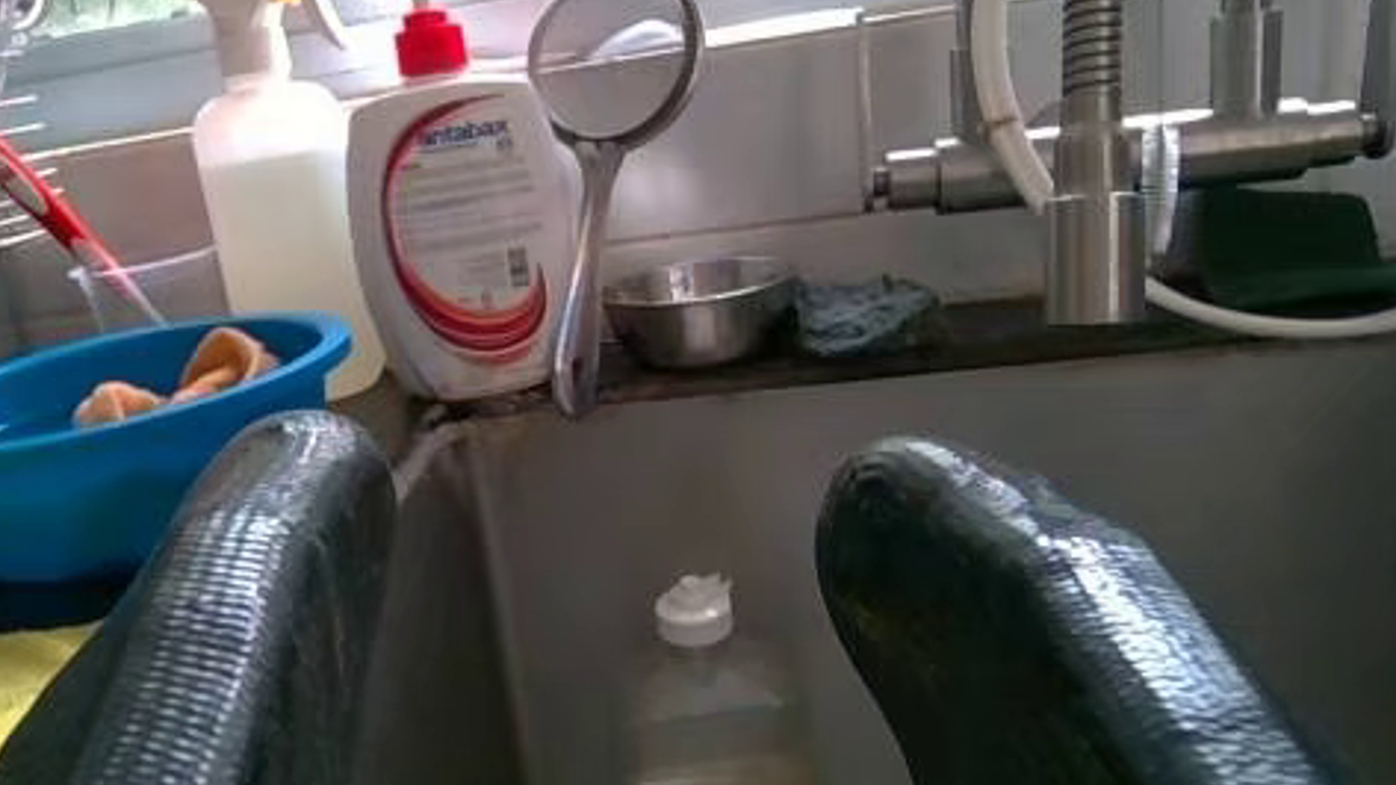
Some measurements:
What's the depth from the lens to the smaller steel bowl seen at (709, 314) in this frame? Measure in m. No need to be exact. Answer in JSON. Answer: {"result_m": 0.48}
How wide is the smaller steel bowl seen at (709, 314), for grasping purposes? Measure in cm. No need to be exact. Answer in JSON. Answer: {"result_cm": 8}
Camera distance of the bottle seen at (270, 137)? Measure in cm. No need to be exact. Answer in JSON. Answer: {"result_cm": 51}
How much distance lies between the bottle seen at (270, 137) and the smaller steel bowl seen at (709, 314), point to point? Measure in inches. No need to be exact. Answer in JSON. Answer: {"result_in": 8}
